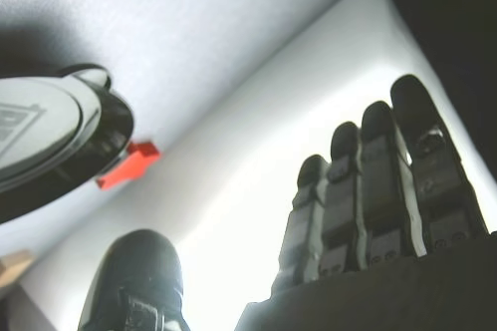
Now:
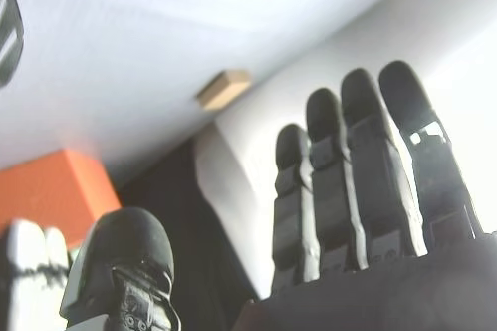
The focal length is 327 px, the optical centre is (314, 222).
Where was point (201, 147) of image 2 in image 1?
[12, 311]
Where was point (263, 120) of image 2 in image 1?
[66, 278]
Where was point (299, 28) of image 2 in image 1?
[63, 213]
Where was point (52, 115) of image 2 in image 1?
out of view
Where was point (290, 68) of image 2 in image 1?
[79, 232]
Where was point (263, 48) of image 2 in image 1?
[33, 234]
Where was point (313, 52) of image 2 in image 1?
[96, 217]
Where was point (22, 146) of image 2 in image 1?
out of view
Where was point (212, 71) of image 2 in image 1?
out of view
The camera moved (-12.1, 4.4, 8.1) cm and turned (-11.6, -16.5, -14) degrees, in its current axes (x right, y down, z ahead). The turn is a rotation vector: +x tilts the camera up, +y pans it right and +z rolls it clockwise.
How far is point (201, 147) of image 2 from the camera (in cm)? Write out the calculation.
In image 1: (12, 311)
Lens distortion: too large to triangulate
Estimated depth ~ 49.5 cm
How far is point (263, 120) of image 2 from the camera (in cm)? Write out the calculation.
In image 1: (66, 278)
Lens distortion: small
Without the rotation = (66, 278) rotated by (11.6, 16.5, 14) degrees = (192, 166)
Shift in x = 192 - 263 = -71 px
Pixels from centre = 192 - 314 = -122 px
Depth = (focal length * move right - pixels from centre * move ahead) / shift = (327 * (-12.1) - (-122) * 8.1) / (-71) = (-3956.7 - (-988.2)) / (-71) = -2968.5 / (-71) = 41.8 cm
